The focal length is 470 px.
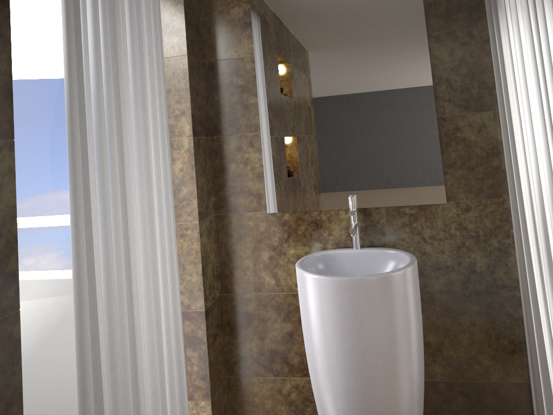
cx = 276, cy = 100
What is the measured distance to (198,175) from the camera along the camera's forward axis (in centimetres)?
201

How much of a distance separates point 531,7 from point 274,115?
1162mm

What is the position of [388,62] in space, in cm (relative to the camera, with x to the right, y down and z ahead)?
(49, -16, 203)

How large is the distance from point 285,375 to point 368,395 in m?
0.59

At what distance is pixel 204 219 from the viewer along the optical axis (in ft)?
6.66

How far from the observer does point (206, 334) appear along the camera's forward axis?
75.4 inches

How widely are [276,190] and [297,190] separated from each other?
10cm

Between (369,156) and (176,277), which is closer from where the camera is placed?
(176,277)

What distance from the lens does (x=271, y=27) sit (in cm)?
215

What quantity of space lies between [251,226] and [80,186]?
1099 millimetres

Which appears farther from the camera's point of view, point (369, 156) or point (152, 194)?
point (369, 156)

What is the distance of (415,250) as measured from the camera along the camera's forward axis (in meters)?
1.96

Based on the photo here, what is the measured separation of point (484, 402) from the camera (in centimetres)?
186

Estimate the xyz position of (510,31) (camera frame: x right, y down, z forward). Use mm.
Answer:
(968, -285, 1930)

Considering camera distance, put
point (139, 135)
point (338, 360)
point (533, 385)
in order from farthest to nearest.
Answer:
point (533, 385) → point (338, 360) → point (139, 135)

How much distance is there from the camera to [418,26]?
201cm

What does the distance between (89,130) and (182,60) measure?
85 cm

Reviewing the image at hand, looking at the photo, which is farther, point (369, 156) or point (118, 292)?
point (369, 156)

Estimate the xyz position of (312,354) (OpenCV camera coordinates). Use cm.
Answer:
(13, 91, 167)

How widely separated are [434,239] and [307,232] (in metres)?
0.54

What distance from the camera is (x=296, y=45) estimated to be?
6.96 ft

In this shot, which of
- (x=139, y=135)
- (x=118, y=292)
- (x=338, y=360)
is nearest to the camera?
(x=118, y=292)

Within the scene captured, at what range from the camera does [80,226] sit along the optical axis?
44.3 inches
